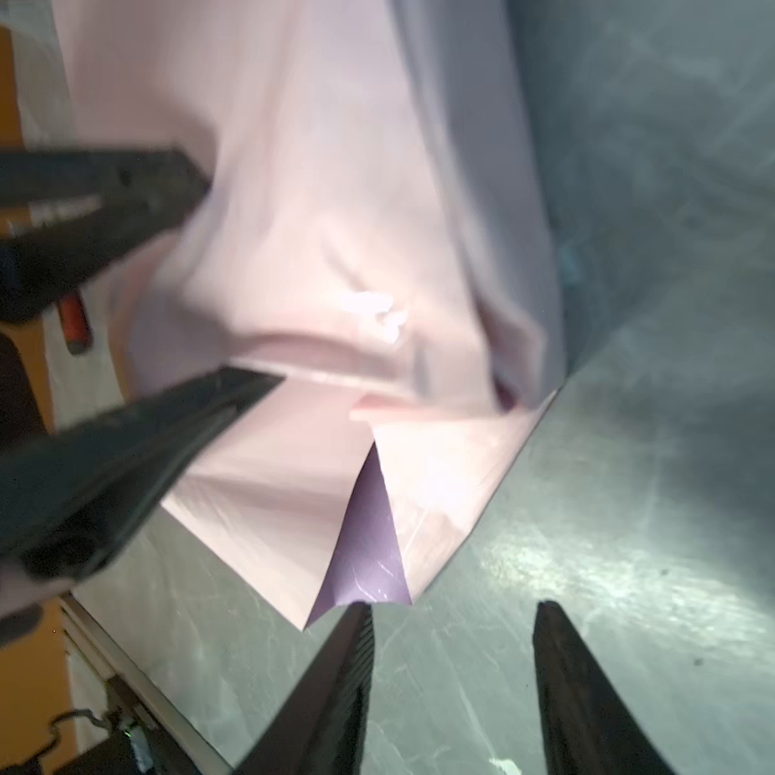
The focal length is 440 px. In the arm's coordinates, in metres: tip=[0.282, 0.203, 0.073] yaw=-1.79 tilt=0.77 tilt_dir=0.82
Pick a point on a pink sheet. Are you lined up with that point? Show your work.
Pink sheet: pixel (360, 270)
Going straight down, the gripper lands at: (564, 525)
Gap right in the image: about -0.002 m
Gap up in the image: about 0.069 m
Image right, in the arm's axes = (cos(yaw), sin(yaw)) = (cos(-1.79), sin(-1.79)) = (-0.217, -0.976)
Image up, in the arm's axes = (-sin(yaw), cos(yaw)) = (0.976, -0.217)
Move = gap right * image right + gap up * image up = -0.002 * (-0.217, -0.976) + 0.069 * (0.976, -0.217) = (0.068, -0.013) m
Target = tip + move = (0.282, 0.203) + (0.068, -0.013) = (0.350, 0.190) m
Distance to move = sqrt(0.068^2 + (-0.013)^2) = 0.069 m
Lined up (within 0.02 m)? 0.069 >= 0.02, so no
